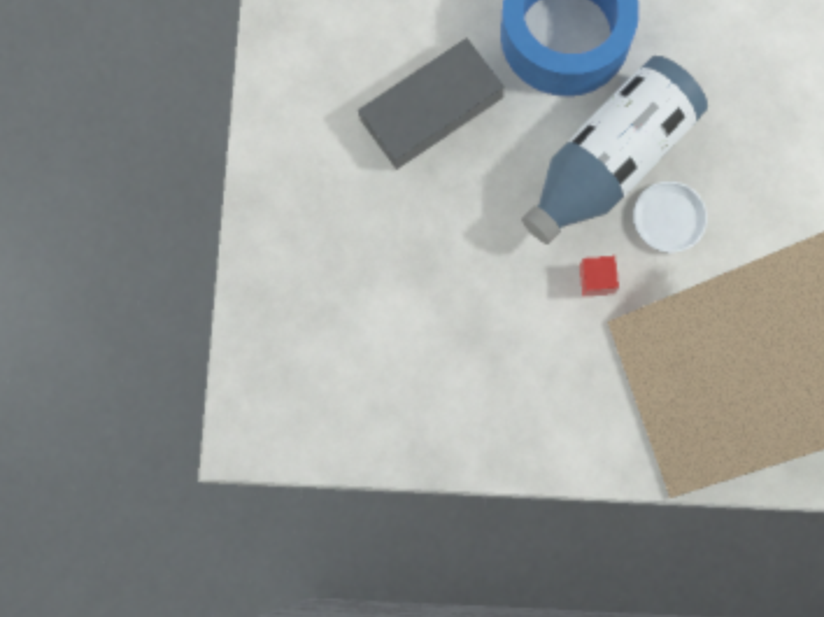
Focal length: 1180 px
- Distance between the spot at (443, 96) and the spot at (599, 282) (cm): 19.6
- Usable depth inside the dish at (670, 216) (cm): 0.7
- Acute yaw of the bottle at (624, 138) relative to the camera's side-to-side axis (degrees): 46
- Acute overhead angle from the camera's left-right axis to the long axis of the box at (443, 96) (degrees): 35
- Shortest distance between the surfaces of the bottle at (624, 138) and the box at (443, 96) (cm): 7.0
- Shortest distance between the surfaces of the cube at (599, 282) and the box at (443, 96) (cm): 15.1
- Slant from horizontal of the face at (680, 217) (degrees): 0
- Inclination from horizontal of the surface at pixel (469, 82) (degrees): 0
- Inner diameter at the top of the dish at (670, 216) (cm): 5.6
